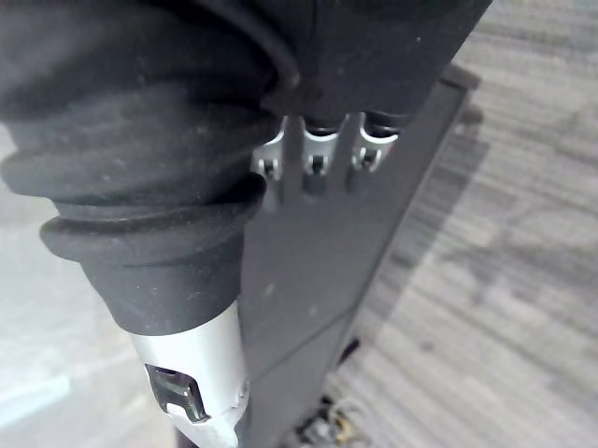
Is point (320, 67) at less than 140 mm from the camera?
Yes

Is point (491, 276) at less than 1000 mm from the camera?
Yes

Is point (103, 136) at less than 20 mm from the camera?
No

